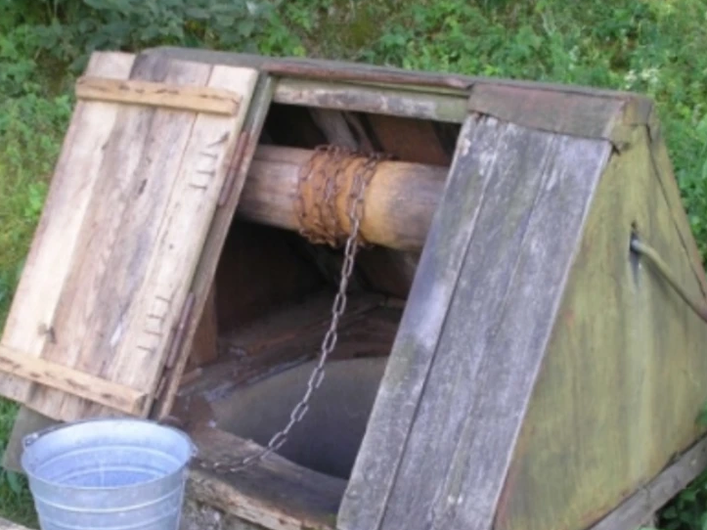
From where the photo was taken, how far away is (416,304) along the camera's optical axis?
2.87 meters

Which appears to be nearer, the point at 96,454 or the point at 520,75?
the point at 96,454

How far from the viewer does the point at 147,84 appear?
3522 millimetres

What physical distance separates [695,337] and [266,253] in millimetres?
1679

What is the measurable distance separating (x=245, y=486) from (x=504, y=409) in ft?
2.94

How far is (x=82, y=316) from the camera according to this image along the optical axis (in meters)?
3.44

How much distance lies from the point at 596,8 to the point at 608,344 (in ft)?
13.6

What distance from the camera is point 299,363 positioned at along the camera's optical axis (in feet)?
13.6

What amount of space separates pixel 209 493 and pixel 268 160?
3.39 ft

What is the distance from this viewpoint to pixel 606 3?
265 inches

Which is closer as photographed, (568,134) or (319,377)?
(568,134)

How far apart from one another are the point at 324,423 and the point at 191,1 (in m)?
2.53

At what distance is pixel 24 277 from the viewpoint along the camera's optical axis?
362 cm

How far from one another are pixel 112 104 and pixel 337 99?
834 millimetres

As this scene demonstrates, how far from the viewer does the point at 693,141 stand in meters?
5.30

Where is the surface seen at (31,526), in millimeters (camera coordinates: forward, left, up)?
(3853, 1088, -884)

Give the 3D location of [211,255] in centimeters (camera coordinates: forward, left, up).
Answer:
(331, 41, 3)

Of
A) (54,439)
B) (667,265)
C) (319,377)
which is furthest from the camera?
(319,377)

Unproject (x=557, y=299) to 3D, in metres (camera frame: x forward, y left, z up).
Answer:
(2.68, -0.47, -0.08)

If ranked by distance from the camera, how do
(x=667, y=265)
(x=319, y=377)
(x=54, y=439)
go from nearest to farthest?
(x=54, y=439) → (x=667, y=265) → (x=319, y=377)

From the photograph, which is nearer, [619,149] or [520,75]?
[619,149]

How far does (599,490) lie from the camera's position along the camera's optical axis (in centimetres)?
306

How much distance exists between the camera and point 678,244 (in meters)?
3.33
